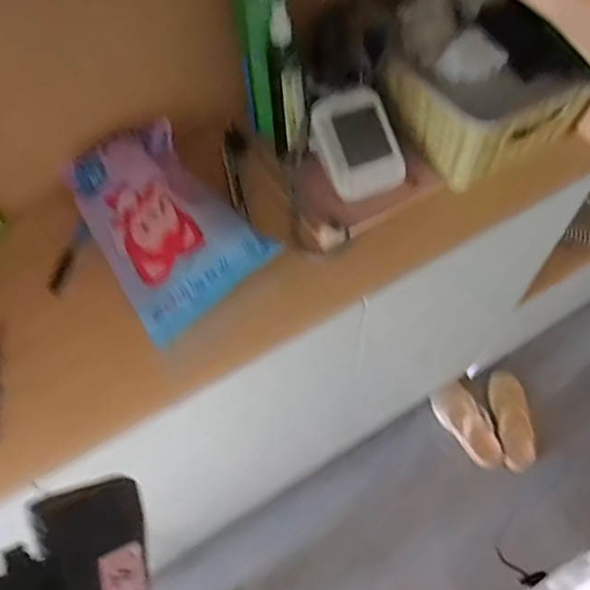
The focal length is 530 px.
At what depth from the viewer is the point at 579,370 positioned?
4.132 ft

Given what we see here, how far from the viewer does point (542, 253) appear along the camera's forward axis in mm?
1112

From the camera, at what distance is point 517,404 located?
1326mm

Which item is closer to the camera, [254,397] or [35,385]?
[35,385]

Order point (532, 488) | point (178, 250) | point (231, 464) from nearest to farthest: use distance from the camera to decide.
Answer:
1. point (178, 250)
2. point (532, 488)
3. point (231, 464)

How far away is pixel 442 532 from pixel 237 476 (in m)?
0.573

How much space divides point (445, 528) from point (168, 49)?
1.338 meters

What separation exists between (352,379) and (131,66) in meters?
1.046

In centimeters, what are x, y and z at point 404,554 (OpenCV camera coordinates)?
(29.7, 70.6, 146.1)

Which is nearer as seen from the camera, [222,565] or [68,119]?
[68,119]

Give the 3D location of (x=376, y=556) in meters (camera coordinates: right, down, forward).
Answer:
(0.225, 0.716, 1.474)

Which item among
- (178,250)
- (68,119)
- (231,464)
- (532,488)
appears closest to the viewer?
(178,250)

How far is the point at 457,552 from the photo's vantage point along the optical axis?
1.419 m

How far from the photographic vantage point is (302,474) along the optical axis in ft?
5.002

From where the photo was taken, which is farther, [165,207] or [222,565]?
[222,565]

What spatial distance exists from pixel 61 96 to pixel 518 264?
0.952 m

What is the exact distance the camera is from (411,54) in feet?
2.069

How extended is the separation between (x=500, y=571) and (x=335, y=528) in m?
0.436

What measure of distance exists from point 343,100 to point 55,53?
1.168 ft

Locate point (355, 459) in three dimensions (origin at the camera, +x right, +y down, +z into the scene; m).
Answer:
(0.173, 0.467, 1.518)

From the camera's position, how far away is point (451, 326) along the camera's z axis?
1.356 metres

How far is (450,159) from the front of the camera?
64.0cm

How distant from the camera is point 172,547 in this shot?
4.576 ft
